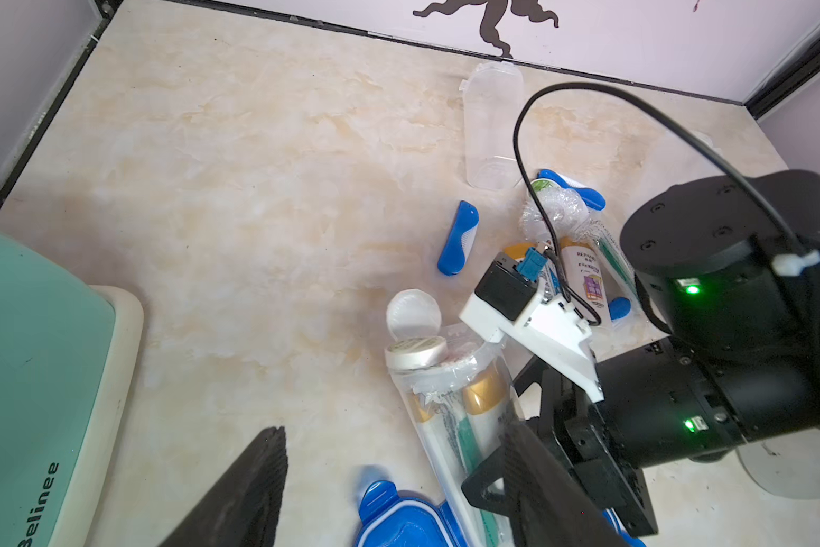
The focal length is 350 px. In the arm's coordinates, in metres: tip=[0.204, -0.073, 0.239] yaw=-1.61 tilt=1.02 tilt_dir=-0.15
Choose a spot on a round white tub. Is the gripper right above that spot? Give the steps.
Round white tub: at (417, 353)
Where the gripper would land: (342, 467)
Offset right in the picture ≈ 0.040 m
Offset up in the picture ≈ 0.060 m
Picture right, in the arm's axes = (cos(yaw), sin(yaw)) = (cos(-1.61), sin(-1.61)) = (-0.039, -0.999)
Picture up, in the arm's axes = (-sin(yaw), cos(yaw)) = (0.999, -0.039)
Move = offset right * picture right + offset up * picture up = 0.040 * (-0.039, -0.999) + 0.060 * (0.999, -0.039) = (0.058, -0.042) m
Target = tip + move = (0.204, -0.073) + (0.058, -0.042) = (0.262, -0.115) m
Distance to move = sqrt(0.058^2 + (-0.042)^2) = 0.072 m
Lined up (within 0.02 m)? 0.072 >= 0.02, so no
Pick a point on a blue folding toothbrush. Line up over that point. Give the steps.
Blue folding toothbrush: at (458, 238)
Where the gripper would land: (342, 467)
Offset right in the picture ≈ 0.119 m
Offset up in the picture ≈ 0.214 m
Picture right, in the arm's axes = (cos(yaw), sin(yaw)) = (cos(-1.61), sin(-1.61)) = (-0.039, -0.999)
Picture up, in the arm's axes = (-sin(yaw), cos(yaw)) = (0.999, -0.039)
Move = offset right * picture right + offset up * picture up = 0.119 * (-0.039, -0.999) + 0.214 * (0.999, -0.039) = (0.209, -0.127) m
Target = tip + move = (0.204, -0.073) + (0.209, -0.127) = (0.413, -0.200) m
Distance to move = sqrt(0.209^2 + (-0.127)^2) = 0.245 m
Lined up already (within 0.02 m)? 0.245 >= 0.02, so no
